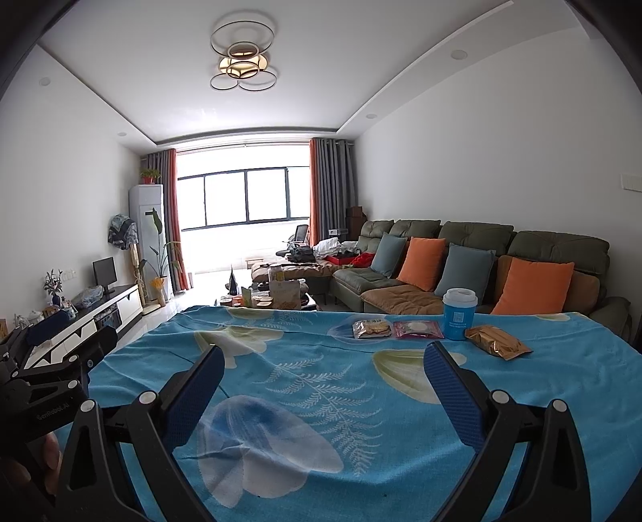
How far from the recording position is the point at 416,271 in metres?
1.81

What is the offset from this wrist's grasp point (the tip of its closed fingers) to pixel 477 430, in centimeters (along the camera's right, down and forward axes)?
(4.8, 1.2, -7.3)

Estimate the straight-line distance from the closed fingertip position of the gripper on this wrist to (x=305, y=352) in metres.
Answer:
0.24

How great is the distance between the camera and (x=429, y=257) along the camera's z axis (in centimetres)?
170.4

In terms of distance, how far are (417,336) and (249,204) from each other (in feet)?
14.38

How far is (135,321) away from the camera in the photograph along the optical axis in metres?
2.21

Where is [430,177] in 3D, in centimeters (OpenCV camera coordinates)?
(106.5, -99.7, 212.9)

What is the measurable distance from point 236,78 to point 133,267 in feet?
8.73

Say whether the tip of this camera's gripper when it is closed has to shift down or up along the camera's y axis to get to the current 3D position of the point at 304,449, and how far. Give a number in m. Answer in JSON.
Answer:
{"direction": "down", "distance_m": 0.115}

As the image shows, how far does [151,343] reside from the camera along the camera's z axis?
0.35 metres

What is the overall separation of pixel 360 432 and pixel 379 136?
11.642ft

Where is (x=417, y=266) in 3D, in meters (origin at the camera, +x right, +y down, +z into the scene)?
(0.725, -0.090, 1.806)

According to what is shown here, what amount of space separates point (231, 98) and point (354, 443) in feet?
9.84

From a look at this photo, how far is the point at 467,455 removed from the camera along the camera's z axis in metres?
0.14

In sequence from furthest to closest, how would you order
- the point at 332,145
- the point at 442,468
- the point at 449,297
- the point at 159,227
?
1. the point at 332,145
2. the point at 159,227
3. the point at 449,297
4. the point at 442,468

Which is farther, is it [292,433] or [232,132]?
[232,132]

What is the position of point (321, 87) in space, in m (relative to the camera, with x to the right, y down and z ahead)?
(-0.015, -2.015, 2.034)

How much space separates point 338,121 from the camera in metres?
3.03

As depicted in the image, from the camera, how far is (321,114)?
2804 mm

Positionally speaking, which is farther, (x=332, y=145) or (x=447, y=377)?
(x=332, y=145)

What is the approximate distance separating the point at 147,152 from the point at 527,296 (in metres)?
4.83

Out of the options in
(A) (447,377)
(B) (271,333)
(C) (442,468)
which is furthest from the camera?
(B) (271,333)

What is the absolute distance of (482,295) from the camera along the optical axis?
1.23 m

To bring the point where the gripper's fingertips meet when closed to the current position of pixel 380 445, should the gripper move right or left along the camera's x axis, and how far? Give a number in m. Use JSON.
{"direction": "right", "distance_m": 0.050}

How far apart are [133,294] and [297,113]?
120.67 inches

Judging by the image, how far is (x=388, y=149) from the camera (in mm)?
2795
